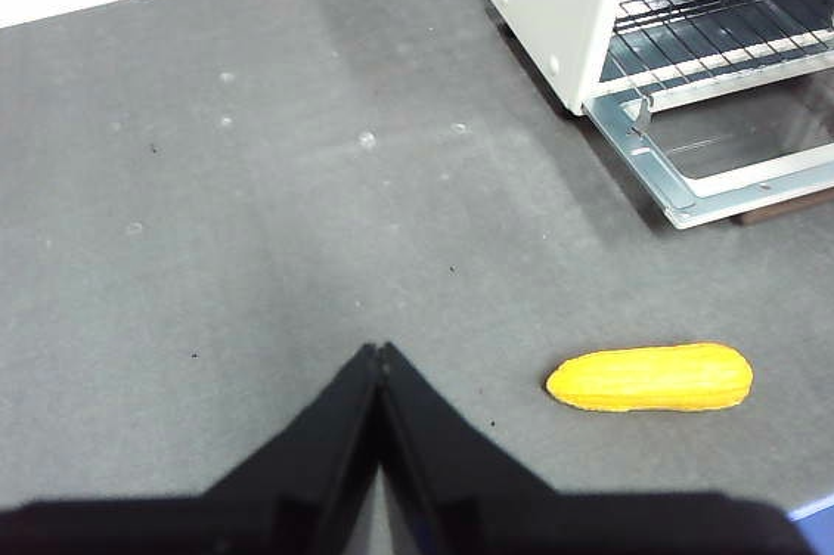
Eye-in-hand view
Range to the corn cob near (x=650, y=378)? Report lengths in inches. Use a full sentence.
Looking through the camera, the corn cob near (x=650, y=378) is about 17.8 in away.
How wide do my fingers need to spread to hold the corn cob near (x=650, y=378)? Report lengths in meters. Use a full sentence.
A gripper closing on the corn cob near (x=650, y=378) needs an opening of about 0.044 m.
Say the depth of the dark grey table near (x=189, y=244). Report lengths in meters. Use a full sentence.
The camera is separated from the dark grey table near (x=189, y=244) by 0.590 m.
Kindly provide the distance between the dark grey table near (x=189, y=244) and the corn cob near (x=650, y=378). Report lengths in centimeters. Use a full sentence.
The vector from the dark grey table near (x=189, y=244) to the corn cob near (x=650, y=378) has a length of 38.5 cm.
